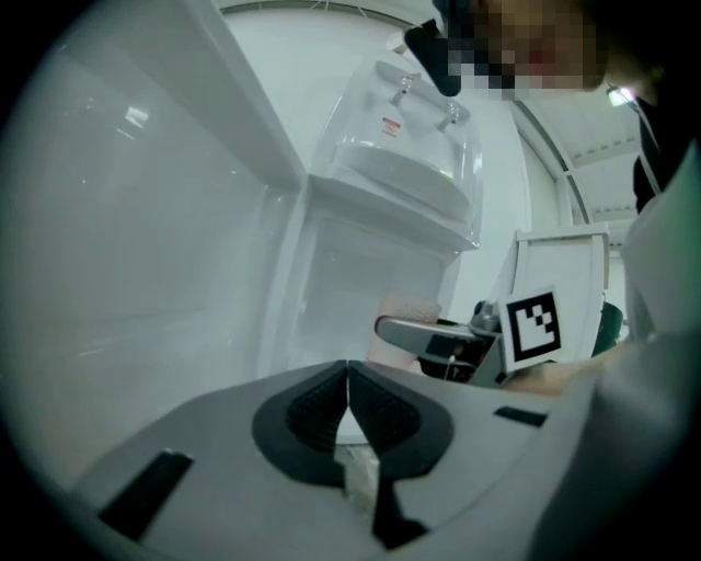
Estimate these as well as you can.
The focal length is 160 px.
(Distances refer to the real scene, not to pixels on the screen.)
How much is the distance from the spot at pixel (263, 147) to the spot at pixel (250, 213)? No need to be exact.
approximately 6 cm
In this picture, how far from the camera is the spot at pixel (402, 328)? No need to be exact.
approximately 15 cm
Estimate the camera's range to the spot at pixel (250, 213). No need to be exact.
approximately 14 cm
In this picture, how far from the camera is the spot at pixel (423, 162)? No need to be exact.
approximately 17 cm
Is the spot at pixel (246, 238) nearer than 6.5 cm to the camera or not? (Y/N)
N
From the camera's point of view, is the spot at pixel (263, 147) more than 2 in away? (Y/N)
Y
